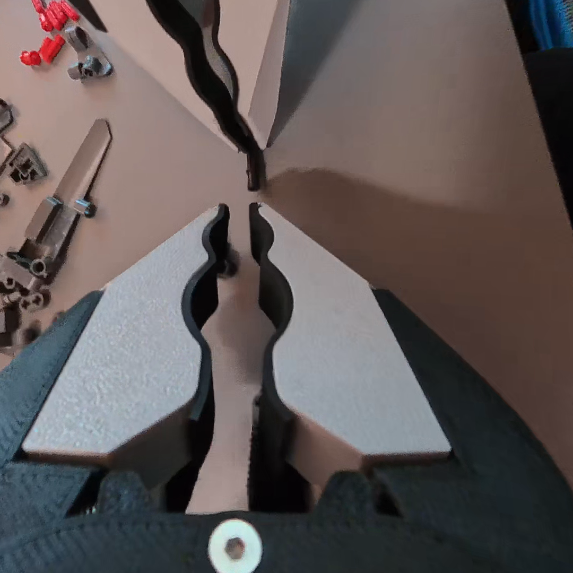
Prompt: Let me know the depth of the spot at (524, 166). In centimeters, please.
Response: Looks like 14.8 cm.

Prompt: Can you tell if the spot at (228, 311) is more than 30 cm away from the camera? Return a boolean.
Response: false

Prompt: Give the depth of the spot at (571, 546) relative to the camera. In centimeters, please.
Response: Close to 6.0 cm.

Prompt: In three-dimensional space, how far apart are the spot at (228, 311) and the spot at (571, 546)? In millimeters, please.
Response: Looks like 129 mm.

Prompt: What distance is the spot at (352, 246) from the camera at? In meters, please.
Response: 0.161 m from the camera.

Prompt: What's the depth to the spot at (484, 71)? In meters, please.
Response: About 0.152 m from the camera.

